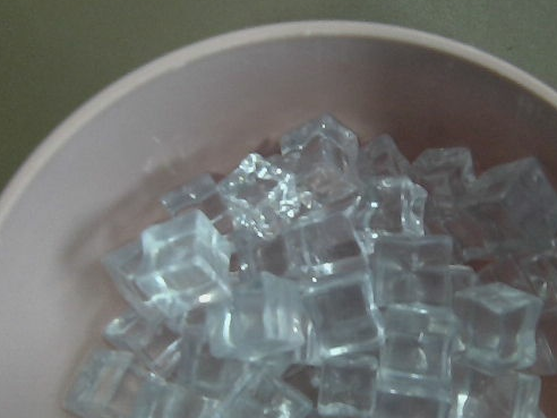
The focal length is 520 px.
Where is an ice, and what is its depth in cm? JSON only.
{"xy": [498, 314], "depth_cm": 16.6}
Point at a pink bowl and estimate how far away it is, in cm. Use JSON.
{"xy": [219, 99], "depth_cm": 14.8}
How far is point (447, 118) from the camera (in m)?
0.162
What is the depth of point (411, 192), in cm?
17.2
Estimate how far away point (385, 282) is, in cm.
16.7
